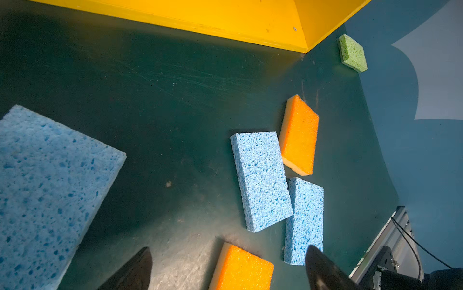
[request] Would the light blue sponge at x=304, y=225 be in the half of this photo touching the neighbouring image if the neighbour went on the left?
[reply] no
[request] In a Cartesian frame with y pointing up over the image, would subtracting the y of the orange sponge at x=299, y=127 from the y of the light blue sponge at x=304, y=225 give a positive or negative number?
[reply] negative
